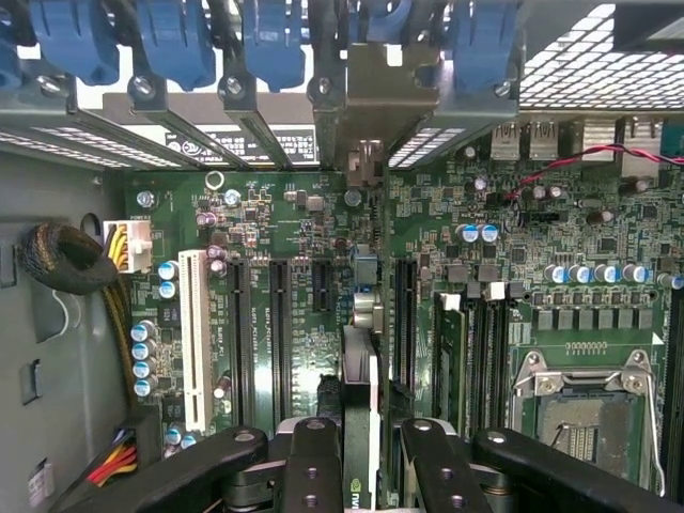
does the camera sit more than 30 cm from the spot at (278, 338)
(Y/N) N
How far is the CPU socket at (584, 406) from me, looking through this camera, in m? Depth: 0.217 m.
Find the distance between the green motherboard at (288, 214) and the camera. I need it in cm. The depth is 20.5 cm.
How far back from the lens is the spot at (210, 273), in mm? The spot at (210, 273) sits about 204 mm away.
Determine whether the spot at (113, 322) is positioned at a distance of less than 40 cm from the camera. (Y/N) Y
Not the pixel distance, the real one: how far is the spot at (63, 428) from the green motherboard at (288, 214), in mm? About 130 mm apart.
